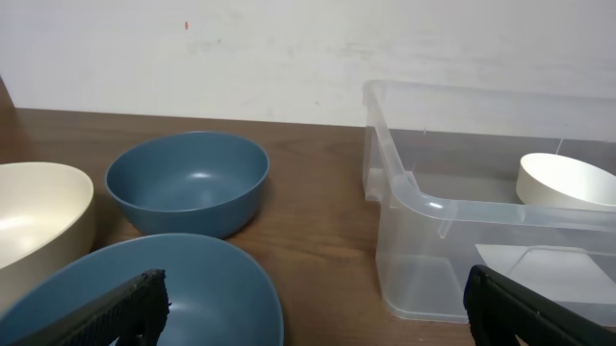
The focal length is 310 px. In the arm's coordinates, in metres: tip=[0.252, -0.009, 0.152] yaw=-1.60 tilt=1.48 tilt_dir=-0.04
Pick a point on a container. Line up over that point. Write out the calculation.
Container: at (452, 135)
Where the gripper would land: below the picture
Offset right in the picture ≈ 0.209 m
Offset up in the picture ≈ 0.340 m
Picture right, in the arm's axes = (cos(yaw), sin(yaw)) = (cos(-1.60), sin(-1.60)) = (-0.029, -1.000)
Picture up, in the arm's axes = (-sin(yaw), cos(yaw)) = (1.000, -0.029)
Move = offset right · picture right + offset up · picture up = 0.209 · (-0.029, -1.000) + 0.340 · (1.000, -0.029) = (0.334, -0.219) m
Goal = tip + move = (0.252, -0.009) + (0.334, -0.219) = (0.586, -0.228) m
Distance to move = √(0.334² + (-0.219)²) = 0.399 m
Lined up to begin with (within 0.02 m)? 0.399 ≥ 0.02, so no
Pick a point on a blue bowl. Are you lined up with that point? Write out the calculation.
Blue bowl: at (185, 181)
Where the gripper would land: below the picture
Offset right in the picture ≈ -0.148 m
Offset up in the picture ≈ 0.273 m
Picture right, in the arm's axes = (cos(yaw), sin(yaw)) = (cos(-1.60), sin(-1.60)) = (-0.029, -1.000)
Picture up, in the arm's axes = (-sin(yaw), cos(yaw)) = (1.000, -0.029)
Move = offset right · picture right + offset up · picture up = -0.148 · (-0.029, -1.000) + 0.273 · (1.000, -0.029) = (0.277, 0.140) m
Goal = tip + move = (0.252, -0.009) + (0.277, 0.140) = (0.529, 0.131) m
Distance to move = √(0.277² + 0.140²) = 0.310 m
Lined up (within 0.02 m)? 0.310 ≥ 0.02, so no
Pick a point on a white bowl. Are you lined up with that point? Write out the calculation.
White bowl: at (45, 188)
Where the gripper would land: below the picture
Offset right in the picture ≈ -0.274 m
Offset up in the picture ≈ 0.210 m
Picture right, in the arm's axes = (cos(yaw), sin(yaw)) = (cos(-1.60), sin(-1.60)) = (-0.029, -1.000)
Picture up, in the arm's axes = (-sin(yaw), cos(yaw)) = (1.000, -0.029)
Move = offset right · picture right + offset up · picture up = -0.274 · (-0.029, -1.000) + 0.210 · (1.000, -0.029) = (0.218, 0.268) m
Goal = tip + move = (0.252, -0.009) + (0.218, 0.268) = (0.470, 0.259) m
Distance to move = √(0.218² + 0.268²) = 0.345 m
Lined up (within 0.02 m)? 0.345 ≥ 0.02, so no
